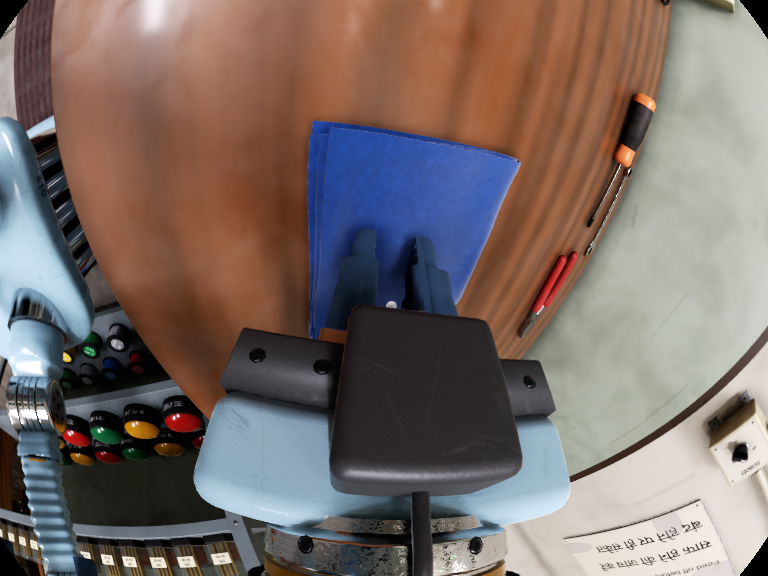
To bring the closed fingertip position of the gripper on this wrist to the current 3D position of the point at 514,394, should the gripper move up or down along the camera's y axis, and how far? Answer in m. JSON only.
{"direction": "down", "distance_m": 0.050}

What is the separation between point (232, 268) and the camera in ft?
0.420

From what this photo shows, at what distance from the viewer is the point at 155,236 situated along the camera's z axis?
95mm

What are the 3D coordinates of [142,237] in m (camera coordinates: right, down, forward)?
(-0.111, -0.023, 0.091)

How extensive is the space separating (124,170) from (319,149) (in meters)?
0.087

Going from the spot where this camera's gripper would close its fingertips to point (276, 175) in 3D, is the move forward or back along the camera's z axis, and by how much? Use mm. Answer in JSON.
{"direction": "back", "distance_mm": 48}

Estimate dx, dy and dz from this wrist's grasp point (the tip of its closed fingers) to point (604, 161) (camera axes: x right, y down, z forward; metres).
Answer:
(0.258, -0.131, 0.073)

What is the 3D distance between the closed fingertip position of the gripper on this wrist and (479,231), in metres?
0.078

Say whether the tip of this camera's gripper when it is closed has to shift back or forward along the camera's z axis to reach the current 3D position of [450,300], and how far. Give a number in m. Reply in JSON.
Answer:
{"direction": "back", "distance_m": 0.046}

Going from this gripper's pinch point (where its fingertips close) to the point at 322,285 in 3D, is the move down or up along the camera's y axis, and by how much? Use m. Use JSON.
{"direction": "down", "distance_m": 0.018}

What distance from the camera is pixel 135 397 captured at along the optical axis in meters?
0.489

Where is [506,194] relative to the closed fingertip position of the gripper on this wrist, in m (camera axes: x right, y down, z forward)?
(0.090, -0.052, 0.032)

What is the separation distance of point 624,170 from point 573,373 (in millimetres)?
426

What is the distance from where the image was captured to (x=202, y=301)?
130mm

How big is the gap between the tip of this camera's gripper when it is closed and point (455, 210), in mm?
54

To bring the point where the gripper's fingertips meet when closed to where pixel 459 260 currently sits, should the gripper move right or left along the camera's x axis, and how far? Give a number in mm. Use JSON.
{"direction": "right", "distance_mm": 54}

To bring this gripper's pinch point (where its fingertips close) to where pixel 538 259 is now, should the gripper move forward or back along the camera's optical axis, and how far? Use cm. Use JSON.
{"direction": "forward", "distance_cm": 13.4}

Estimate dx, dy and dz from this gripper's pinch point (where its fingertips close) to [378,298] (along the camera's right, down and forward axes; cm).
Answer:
(-0.8, 2.7, 3.6)

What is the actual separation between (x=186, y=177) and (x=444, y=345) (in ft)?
0.382

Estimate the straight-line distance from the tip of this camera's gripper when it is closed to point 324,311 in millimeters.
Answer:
56
